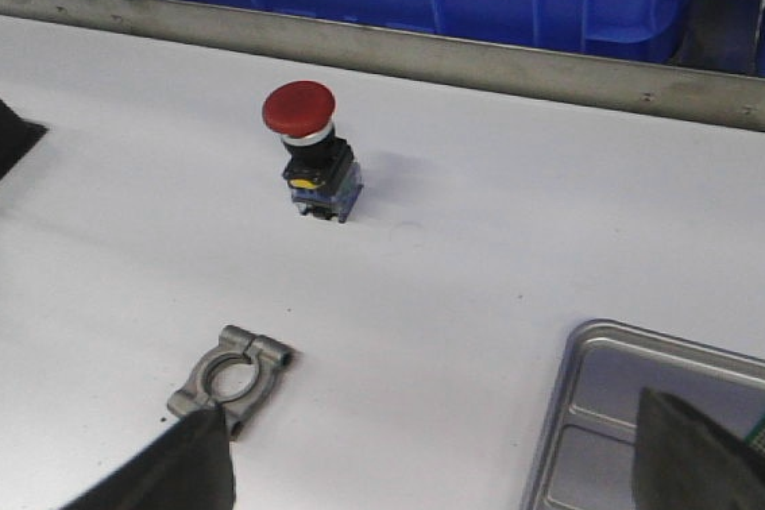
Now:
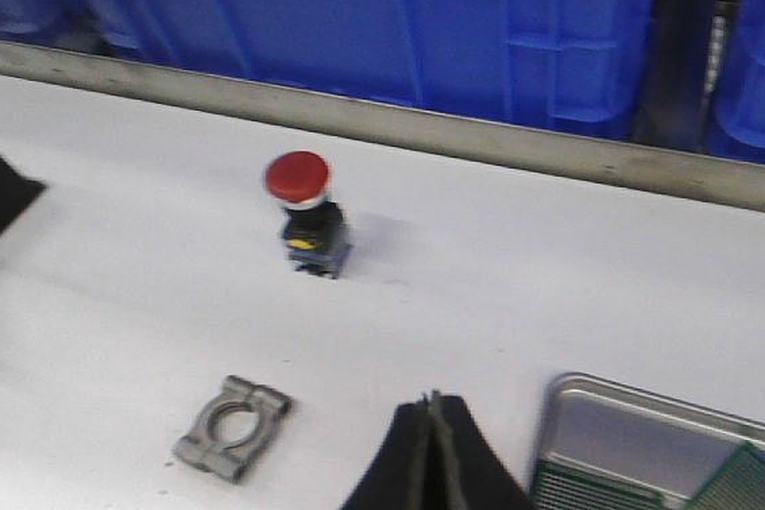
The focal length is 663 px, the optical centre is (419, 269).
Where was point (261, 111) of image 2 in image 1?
[268, 44]
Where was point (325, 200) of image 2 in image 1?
[330, 135]
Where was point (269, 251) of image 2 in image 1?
[273, 193]
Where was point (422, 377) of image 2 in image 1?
[435, 326]
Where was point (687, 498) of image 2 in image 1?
hidden
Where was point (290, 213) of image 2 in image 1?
[292, 150]
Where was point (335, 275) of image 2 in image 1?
[343, 219]
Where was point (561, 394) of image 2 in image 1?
[586, 343]
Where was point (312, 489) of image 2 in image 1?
[313, 444]
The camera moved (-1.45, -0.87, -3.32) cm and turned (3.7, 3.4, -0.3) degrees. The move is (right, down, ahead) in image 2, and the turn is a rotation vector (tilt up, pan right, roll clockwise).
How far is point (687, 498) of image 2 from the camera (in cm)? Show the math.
Same point in image 1: hidden, so can't triangulate
Estimated depth ≈ 31.8 cm
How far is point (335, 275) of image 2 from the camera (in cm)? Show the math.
Same point in image 1: (343, 219)
Lens distortion: small
With the camera's turn undone = (343, 219) rotated by (-3.7, -3.4, 0.3) degrees = (303, 261)
Parallax in x = 303 - 335 = -32 px
Pixels from centre = 303 - 419 = -116 px
Depth = (focal length × move right - pixels from centre × move ahead) / parallax = (663 × (-1.45) - (-116) × (-3.32)) / (-32) = (-961.35 - 385.12) / (-32) = -1346.47 / (-32) = 42.1 cm
